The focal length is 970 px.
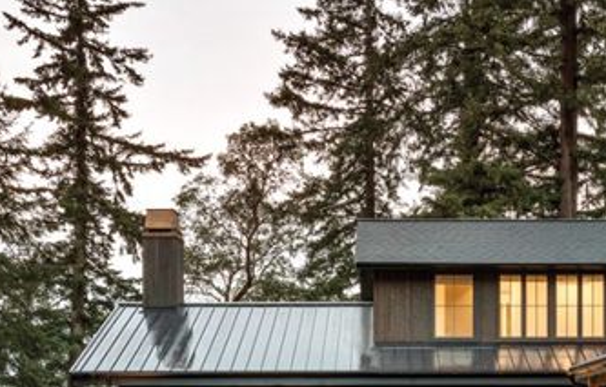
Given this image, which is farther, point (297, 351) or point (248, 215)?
point (248, 215)

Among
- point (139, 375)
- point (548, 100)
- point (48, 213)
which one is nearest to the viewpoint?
point (139, 375)

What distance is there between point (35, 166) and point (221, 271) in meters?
5.94

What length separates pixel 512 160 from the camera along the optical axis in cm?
2523

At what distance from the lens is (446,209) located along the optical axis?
24.2 m

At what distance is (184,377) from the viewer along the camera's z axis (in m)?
16.9

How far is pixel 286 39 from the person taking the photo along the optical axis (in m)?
30.2

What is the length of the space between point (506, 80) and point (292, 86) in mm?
7491

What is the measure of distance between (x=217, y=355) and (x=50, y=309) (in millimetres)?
12431

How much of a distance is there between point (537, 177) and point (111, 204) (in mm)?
11895

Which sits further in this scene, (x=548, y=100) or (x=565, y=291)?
(x=548, y=100)

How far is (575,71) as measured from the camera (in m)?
23.5

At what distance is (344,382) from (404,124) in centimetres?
1217

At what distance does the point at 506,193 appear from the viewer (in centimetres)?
2461

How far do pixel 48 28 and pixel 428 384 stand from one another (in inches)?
669

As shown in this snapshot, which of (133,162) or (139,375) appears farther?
(133,162)

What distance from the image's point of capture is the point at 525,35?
23272 mm

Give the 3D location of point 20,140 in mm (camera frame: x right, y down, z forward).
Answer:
(-7758, -1431, 28170)

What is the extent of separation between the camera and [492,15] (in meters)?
22.9

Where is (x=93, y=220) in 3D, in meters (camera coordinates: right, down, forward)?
(-5.77, 0.79, 27.85)

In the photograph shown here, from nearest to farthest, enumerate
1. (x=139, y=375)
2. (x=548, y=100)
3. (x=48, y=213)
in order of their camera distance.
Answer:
(x=139, y=375) < (x=548, y=100) < (x=48, y=213)

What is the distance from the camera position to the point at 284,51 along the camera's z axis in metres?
30.2

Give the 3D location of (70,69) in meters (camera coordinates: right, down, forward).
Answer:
(-6.38, -3.40, 28.07)
